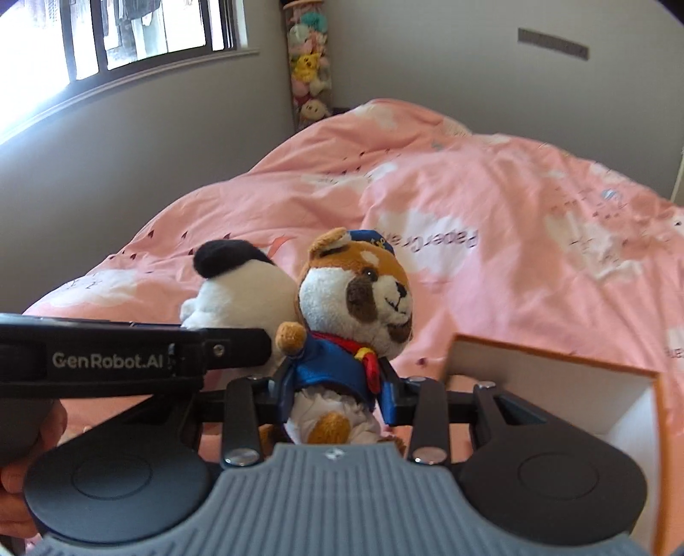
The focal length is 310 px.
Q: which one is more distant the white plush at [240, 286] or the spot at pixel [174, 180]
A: the spot at pixel [174, 180]
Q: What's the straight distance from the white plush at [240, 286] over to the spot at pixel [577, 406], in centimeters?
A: 31.6 cm
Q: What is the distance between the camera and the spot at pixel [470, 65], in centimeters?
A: 140.0 cm
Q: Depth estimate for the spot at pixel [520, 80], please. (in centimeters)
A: 130.2 cm
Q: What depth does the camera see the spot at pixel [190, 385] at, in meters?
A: 0.079 m
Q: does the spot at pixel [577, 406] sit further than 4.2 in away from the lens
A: yes
